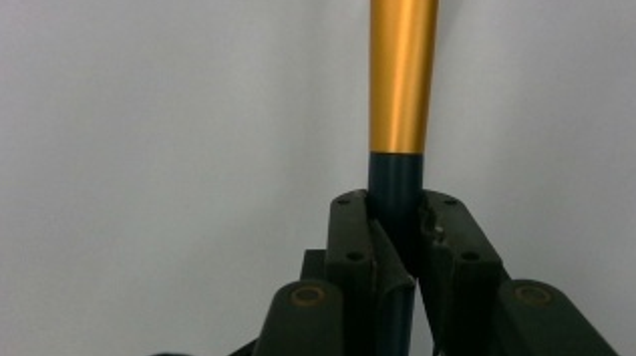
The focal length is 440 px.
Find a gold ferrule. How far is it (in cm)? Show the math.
Location: (403, 69)
Edges: (371, 54), (431, 54)
Span in pixels = 431 - 371 = 60 px
Real span ≈ 1.1 cm
Depth = focal length * real span / span in pixels = 440 * 1.1 / 60 = 8.1 cm
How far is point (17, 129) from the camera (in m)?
0.13
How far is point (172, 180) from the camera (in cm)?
13.5
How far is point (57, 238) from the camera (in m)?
0.13
